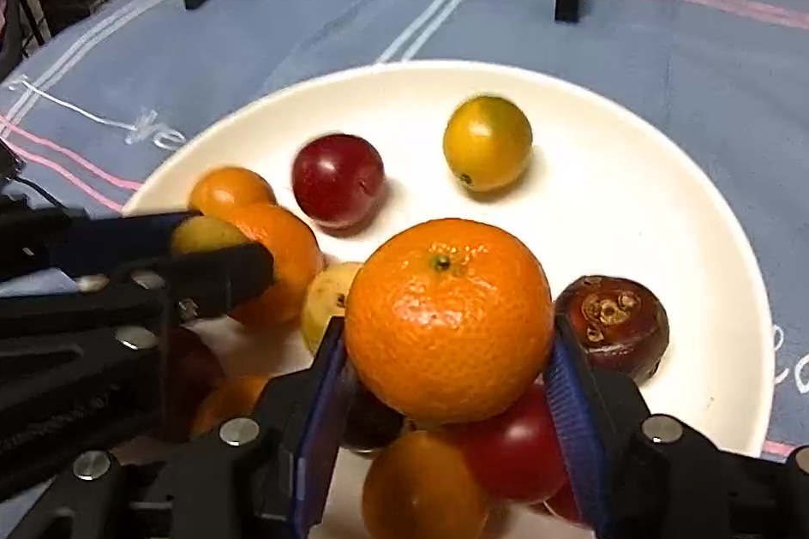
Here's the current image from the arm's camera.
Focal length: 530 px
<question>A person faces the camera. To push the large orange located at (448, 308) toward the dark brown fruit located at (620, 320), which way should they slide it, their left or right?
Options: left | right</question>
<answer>left</answer>
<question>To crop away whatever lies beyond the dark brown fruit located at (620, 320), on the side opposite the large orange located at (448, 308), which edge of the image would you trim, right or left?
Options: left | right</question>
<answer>right</answer>
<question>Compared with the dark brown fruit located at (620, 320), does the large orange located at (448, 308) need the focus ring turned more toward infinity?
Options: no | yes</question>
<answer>no</answer>
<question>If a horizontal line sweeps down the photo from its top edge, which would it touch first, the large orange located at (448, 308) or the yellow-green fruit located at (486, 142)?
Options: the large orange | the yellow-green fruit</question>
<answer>the yellow-green fruit</answer>
